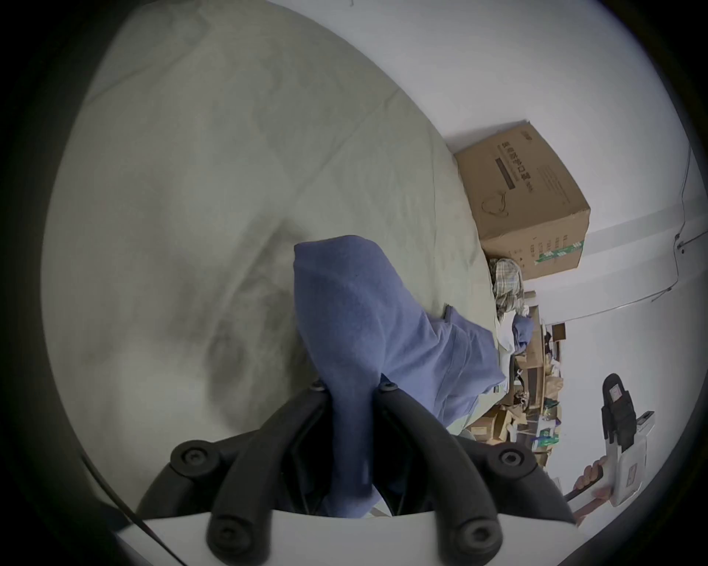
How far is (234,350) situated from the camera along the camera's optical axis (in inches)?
4.52

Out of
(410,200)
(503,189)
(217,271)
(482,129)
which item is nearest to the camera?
(217,271)

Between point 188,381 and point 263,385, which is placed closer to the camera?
point 188,381

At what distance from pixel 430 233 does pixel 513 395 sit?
41.41 inches

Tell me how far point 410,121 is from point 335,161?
0.492 meters

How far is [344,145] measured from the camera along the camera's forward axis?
232 mm

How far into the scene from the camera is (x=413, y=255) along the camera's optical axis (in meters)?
0.286

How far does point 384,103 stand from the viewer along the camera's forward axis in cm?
39.1

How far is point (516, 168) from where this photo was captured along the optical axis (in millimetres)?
632

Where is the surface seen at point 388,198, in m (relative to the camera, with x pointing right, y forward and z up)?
(0.047, 0.273, 0.119)

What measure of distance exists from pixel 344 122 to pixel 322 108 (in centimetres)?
4.0

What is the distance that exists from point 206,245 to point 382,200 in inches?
8.54

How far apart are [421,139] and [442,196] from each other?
0.211 meters

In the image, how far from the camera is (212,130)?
11.6cm

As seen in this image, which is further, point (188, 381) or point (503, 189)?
point (503, 189)

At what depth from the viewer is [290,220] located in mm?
160

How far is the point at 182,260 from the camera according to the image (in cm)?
10.0

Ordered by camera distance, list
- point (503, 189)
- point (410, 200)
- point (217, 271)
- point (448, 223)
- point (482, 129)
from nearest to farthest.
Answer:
1. point (217, 271)
2. point (410, 200)
3. point (448, 223)
4. point (503, 189)
5. point (482, 129)

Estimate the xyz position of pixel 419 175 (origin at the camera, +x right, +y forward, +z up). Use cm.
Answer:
(13.7, 38.8, 22.6)

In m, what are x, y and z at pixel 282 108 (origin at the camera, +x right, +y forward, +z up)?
(-0.081, 0.172, 0.198)

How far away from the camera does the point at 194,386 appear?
0.091 m

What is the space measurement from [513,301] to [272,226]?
877 millimetres

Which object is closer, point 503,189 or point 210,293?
point 210,293
